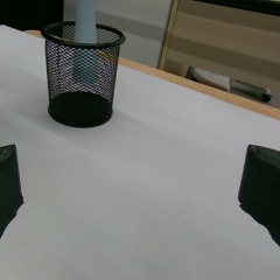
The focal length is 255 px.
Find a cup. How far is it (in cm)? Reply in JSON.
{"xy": [82, 75], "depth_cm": 26.5}
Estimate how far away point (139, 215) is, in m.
0.206
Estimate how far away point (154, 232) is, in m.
0.194
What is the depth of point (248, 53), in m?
1.250
